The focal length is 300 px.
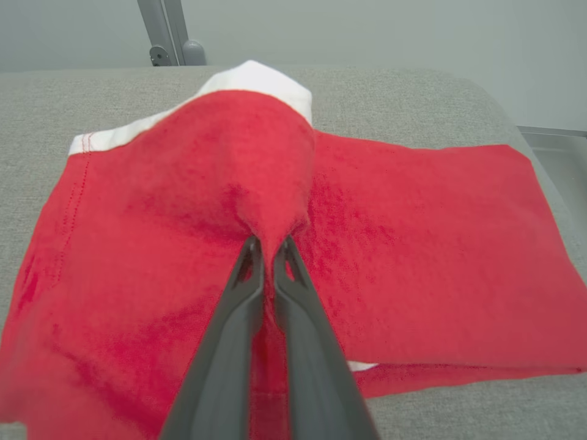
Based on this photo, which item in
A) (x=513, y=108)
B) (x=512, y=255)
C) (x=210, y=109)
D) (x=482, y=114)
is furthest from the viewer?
(x=513, y=108)

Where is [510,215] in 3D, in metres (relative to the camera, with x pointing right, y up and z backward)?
(0.138, 0.003, -0.207)

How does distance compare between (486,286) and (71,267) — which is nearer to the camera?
(71,267)

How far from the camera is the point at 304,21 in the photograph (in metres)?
0.541

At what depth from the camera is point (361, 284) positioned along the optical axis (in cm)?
16.9

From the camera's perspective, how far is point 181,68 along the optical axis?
29.3 centimetres

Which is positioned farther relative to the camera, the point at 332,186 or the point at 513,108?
the point at 513,108

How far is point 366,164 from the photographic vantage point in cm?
20.7

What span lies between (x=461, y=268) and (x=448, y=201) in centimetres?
4.6

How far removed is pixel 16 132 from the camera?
22.0cm

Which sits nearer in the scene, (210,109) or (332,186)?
(210,109)

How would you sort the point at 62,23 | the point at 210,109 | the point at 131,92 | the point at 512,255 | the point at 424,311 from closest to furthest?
the point at 210,109 < the point at 424,311 < the point at 512,255 < the point at 131,92 < the point at 62,23

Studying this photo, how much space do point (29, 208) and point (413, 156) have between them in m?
0.267

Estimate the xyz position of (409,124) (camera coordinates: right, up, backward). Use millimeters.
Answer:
(105, 86, -287)

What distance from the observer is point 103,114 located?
242 millimetres

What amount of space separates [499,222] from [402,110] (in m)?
0.146

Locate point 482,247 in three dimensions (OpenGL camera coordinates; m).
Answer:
(0.112, -0.017, -0.191)

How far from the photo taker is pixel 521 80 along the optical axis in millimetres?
669

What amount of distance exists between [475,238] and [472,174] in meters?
0.052

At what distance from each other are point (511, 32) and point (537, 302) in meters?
0.619

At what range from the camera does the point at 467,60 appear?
62.3 cm

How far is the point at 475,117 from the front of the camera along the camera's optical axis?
1.024ft

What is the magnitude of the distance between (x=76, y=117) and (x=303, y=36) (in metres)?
0.461
